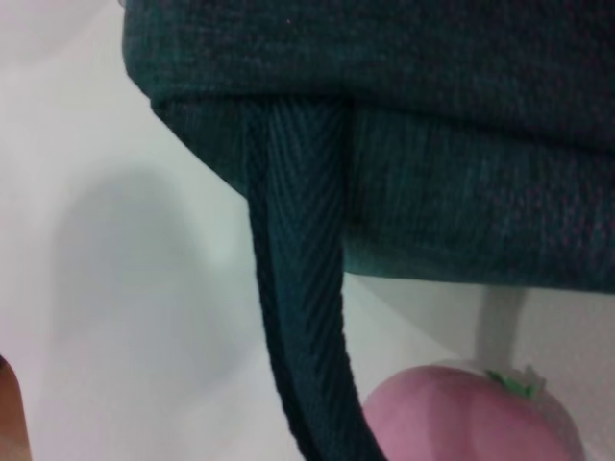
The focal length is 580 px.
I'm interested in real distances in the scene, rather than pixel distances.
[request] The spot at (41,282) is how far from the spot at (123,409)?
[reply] about 9.3 cm
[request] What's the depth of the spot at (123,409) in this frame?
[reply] about 26.8 cm
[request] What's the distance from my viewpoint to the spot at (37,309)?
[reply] about 30.9 cm
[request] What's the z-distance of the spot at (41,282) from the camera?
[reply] about 31.5 cm
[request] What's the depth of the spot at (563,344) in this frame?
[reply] about 21.2 cm
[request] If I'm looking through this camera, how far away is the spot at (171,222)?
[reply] about 30.0 cm
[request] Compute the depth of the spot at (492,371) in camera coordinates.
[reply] about 21.7 cm
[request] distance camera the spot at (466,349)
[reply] about 22.4 cm
